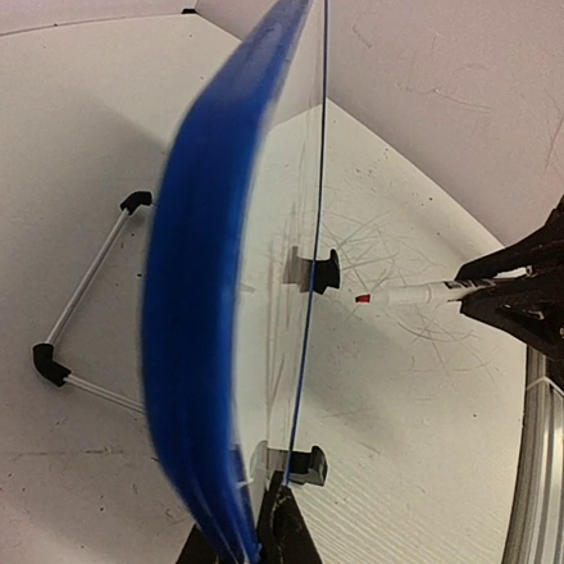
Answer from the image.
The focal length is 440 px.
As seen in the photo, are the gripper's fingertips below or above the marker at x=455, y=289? below
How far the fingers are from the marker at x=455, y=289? about 147mm
